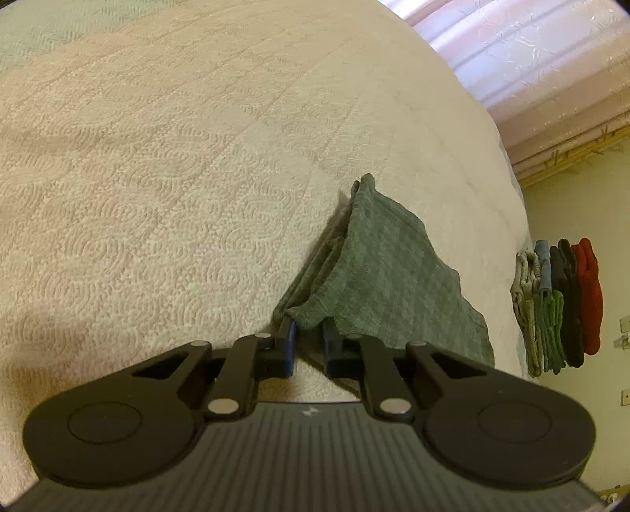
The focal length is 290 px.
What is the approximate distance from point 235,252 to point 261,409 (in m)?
0.128

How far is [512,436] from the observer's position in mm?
43

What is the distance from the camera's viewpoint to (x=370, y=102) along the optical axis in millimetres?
371

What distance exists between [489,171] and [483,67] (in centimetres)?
103.0

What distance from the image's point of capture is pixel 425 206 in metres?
0.372

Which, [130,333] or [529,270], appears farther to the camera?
[529,270]

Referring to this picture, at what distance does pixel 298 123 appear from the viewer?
255 millimetres

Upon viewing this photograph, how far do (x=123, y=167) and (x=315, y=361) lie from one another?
16.8 cm

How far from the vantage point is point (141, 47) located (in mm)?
165

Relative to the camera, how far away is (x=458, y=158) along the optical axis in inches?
21.81

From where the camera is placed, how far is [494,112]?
129.1 centimetres

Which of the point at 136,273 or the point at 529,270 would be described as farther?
the point at 529,270

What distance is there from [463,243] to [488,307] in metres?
0.130

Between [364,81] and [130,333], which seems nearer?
[130,333]

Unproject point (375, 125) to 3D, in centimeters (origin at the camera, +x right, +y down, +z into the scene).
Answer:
(7.8, -17.0, 35.2)

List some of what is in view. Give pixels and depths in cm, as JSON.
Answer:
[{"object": "cream bedspread", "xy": [176, 177], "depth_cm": 16.4}, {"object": "folded green checked cloth", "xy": [390, 275], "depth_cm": 22.3}]

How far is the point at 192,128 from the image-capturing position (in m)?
0.181

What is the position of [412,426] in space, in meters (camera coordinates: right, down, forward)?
(0.021, 0.038, 0.055)
